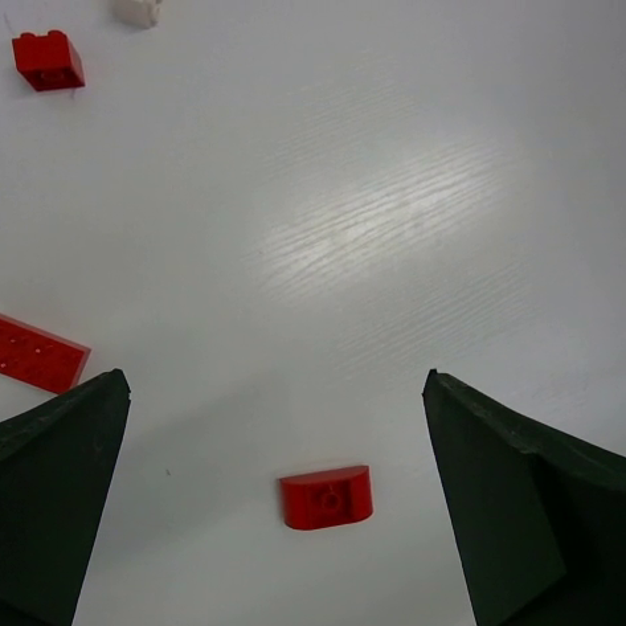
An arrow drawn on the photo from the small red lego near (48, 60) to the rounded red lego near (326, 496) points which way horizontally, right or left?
right
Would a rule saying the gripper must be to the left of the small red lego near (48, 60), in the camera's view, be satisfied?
no
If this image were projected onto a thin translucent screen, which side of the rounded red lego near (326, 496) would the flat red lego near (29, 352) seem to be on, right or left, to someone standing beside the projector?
left
